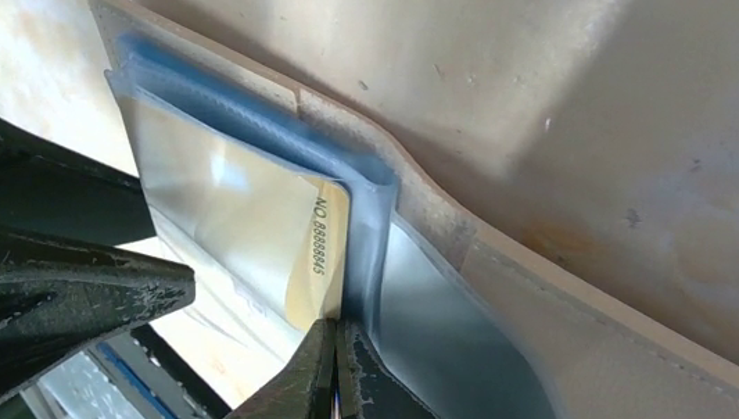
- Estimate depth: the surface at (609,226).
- 0.088 meters
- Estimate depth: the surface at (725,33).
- 0.066 meters
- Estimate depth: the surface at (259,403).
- 0.089 meters
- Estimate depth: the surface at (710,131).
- 0.072 meters
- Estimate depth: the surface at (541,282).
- 0.092 meters
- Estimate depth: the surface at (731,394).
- 0.082 meters
